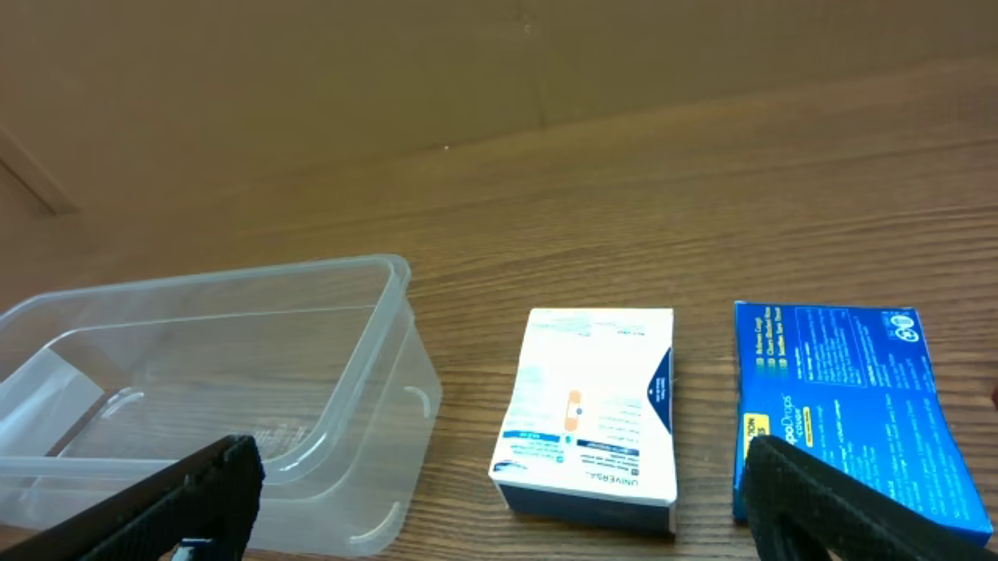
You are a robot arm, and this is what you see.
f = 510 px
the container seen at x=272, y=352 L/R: Left
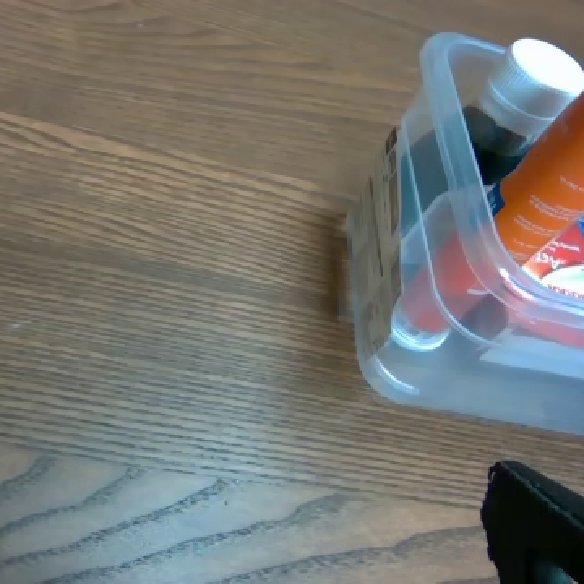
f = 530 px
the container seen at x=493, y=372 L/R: Right
